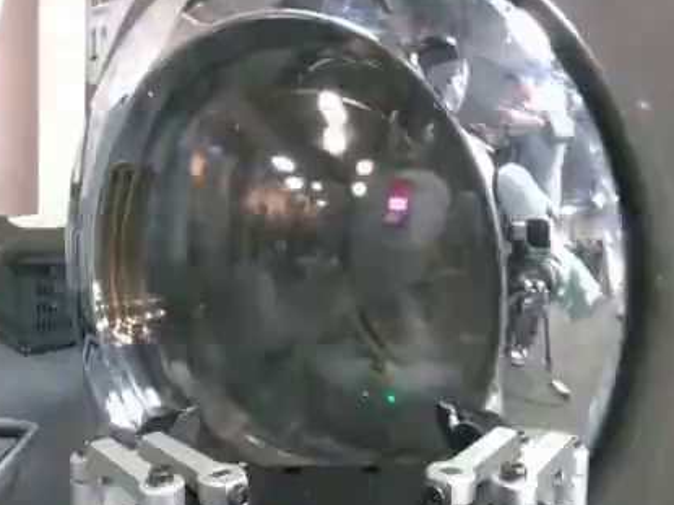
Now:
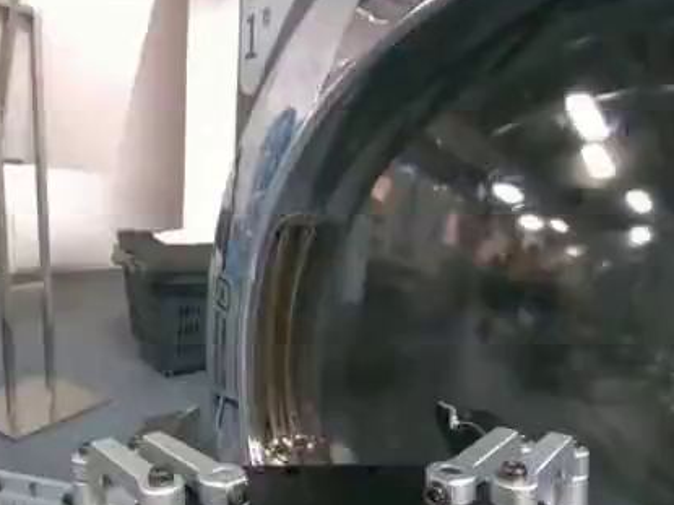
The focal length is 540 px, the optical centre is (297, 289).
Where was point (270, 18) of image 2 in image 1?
[106, 34]
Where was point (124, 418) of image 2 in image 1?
out of view
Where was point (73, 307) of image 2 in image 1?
out of view
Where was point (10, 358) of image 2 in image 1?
out of view
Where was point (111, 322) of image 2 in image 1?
out of view
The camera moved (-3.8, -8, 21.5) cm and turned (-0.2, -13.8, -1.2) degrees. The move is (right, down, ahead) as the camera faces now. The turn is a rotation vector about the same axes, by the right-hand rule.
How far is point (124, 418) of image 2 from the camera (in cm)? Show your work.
In image 1: out of view, so can't triangulate
Estimated depth ≈ 141.7 cm
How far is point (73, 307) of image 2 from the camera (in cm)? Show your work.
In image 1: out of view, so can't triangulate
Estimated depth ≈ 250.1 cm
